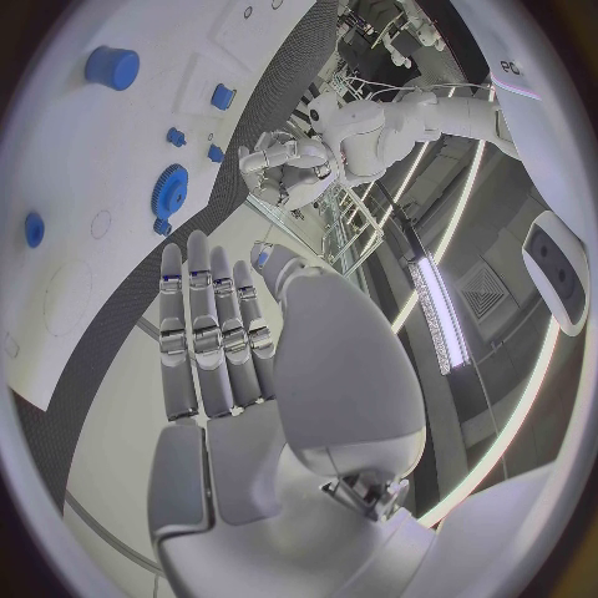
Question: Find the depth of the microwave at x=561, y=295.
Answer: Not in view.

Question: Locate a blue gear and estimate the distance from the camera (cm).
Answer: x=168, y=191, 15.7 cm

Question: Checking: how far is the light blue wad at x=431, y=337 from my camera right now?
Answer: Not in the image.

